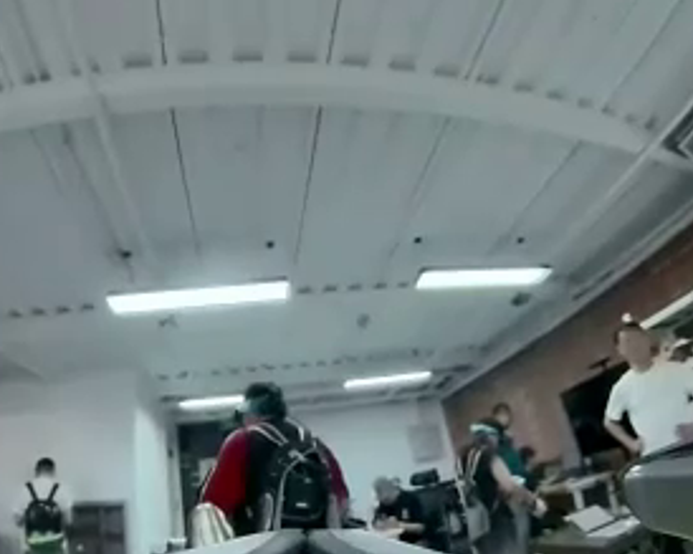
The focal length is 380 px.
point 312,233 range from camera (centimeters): 277.9
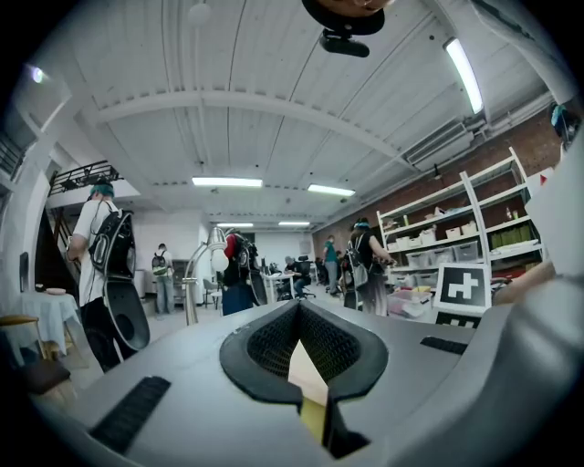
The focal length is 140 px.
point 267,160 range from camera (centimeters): 237.8
